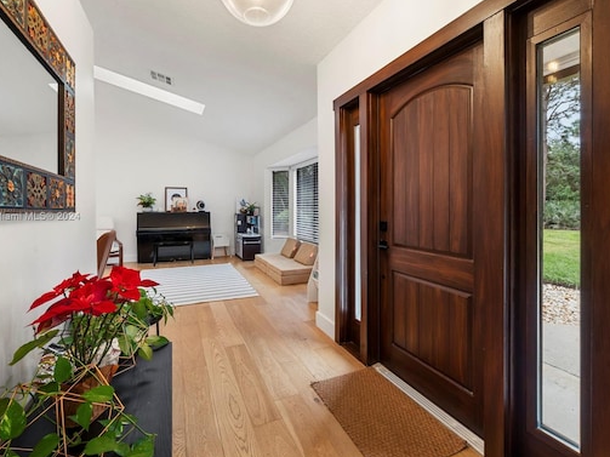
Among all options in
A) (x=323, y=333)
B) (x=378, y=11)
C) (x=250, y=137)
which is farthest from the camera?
(x=250, y=137)

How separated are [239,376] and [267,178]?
17.3 ft

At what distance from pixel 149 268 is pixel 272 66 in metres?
4.67

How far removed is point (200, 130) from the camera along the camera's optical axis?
20.6 feet

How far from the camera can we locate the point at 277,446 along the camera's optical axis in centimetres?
150

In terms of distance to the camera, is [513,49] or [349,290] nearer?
[513,49]

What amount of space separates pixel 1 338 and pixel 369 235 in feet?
6.18

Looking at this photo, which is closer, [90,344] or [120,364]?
[90,344]

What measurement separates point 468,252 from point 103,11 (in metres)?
3.42

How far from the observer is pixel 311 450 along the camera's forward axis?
148cm

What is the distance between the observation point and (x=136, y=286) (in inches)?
35.8

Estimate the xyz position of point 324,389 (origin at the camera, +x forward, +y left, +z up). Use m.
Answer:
(1.95, -0.13, -1.00)

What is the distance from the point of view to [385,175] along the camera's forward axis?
7.05 ft

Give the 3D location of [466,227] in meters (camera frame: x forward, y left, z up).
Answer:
(1.56, -0.83, 0.01)

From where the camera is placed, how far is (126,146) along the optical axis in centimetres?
656

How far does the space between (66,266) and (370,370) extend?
1.95m

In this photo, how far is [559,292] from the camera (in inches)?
47.8

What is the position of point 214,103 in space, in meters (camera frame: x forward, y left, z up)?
(4.53, 1.34, 1.86)

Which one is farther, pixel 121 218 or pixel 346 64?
pixel 121 218

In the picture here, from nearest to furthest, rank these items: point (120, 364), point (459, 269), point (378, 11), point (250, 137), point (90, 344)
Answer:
point (90, 344) < point (120, 364) < point (459, 269) < point (378, 11) < point (250, 137)

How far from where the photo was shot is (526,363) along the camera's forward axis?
1.32 m

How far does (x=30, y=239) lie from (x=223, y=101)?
3.61 metres

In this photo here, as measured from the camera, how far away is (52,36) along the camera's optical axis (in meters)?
1.39
